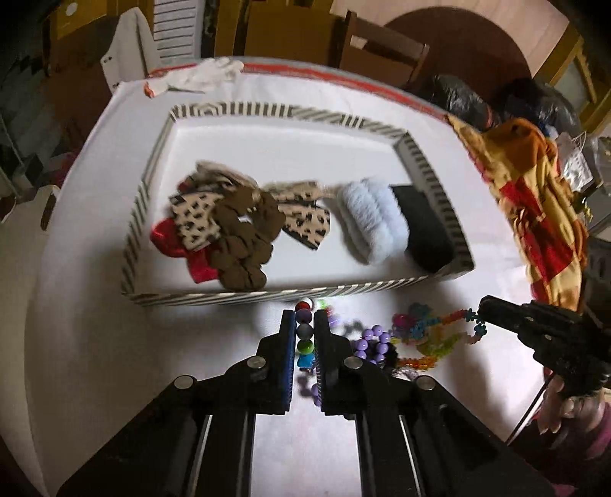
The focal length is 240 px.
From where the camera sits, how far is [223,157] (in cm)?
23.1

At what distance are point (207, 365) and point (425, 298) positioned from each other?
0.216 m

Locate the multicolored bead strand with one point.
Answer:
[304, 337]

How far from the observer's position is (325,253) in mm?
214

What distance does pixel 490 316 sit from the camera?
0.481ft

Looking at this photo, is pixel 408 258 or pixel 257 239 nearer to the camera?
pixel 257 239

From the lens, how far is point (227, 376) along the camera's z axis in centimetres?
7.1

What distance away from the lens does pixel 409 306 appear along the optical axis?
0.704 ft

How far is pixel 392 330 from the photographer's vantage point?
7.85 inches

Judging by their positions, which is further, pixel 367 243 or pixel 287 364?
pixel 367 243

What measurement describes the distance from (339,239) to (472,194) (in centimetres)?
32.9

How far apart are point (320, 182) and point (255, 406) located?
0.228 metres

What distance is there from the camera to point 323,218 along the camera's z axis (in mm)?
215

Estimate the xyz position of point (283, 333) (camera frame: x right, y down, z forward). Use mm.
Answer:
(-10, 34, 101)

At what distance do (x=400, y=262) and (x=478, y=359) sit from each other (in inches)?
6.60

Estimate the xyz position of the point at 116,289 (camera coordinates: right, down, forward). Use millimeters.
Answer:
(-161, 28, 150)

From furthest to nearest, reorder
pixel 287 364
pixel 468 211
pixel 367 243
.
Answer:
pixel 468 211 → pixel 367 243 → pixel 287 364

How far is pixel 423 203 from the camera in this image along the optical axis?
0.241m
